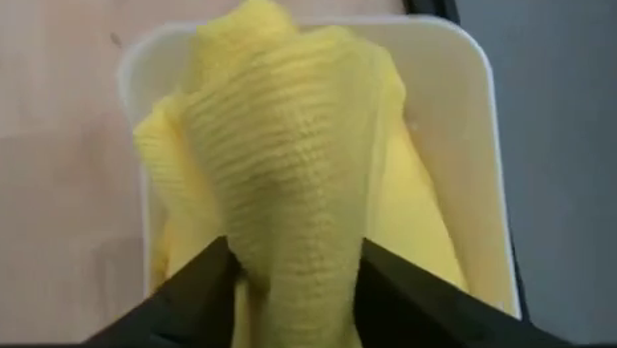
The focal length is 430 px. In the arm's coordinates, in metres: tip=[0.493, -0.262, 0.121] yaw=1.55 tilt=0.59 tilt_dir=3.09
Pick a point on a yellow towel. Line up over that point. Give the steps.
Yellow towel: pixel (289, 253)
Where the gripper would land: (293, 254)
Gap right in the image: about -0.004 m
Gap up in the image: about -0.001 m
Image right, in the arm's axes = (cos(yaw), sin(yaw)) = (cos(1.55), sin(1.55)) = (0.021, 1.000)
Image up, in the arm's axes = (-sin(yaw), cos(yaw)) = (-1.000, 0.021)
Move = gap right * image right + gap up * image up = -0.004 * (0.021, 1.000) + (-0.001) * (-1.000, 0.021) = (0.001, -0.004) m
New position = tip + move = (0.493, -0.262) + (0.001, -0.004) = (0.494, -0.266) m
Distance to move = sqrt(0.001^2 + (-0.004)^2) = 0.004 m
Lined up before the move (within 0.02 m)? 0.004 < 0.02, so yes
